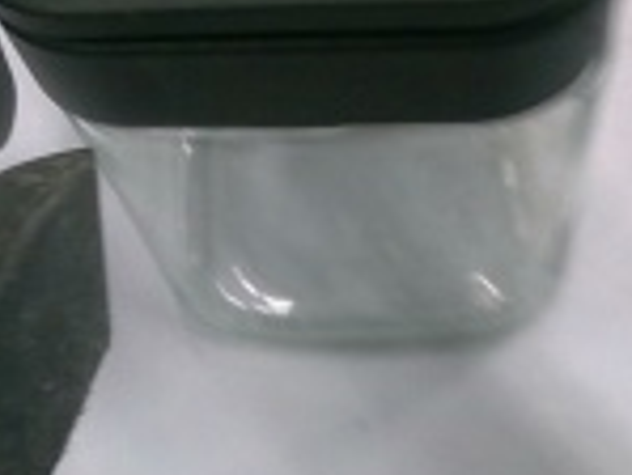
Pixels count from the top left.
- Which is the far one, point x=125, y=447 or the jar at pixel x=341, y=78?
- It would be point x=125, y=447.
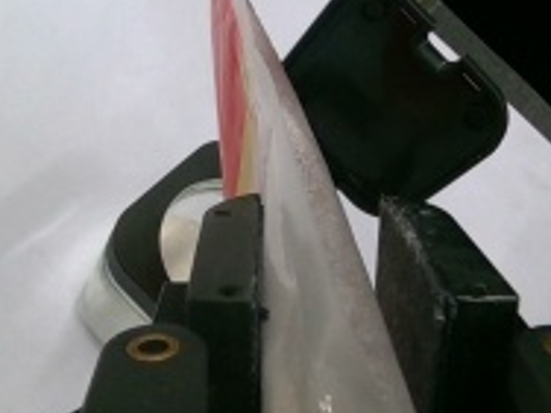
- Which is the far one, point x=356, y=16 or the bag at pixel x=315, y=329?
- It would be point x=356, y=16.
